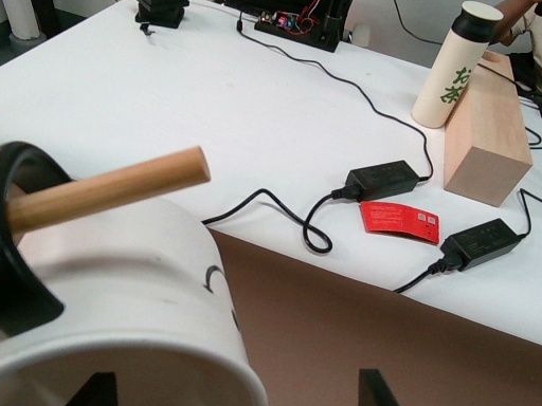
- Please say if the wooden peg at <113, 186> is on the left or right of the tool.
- left
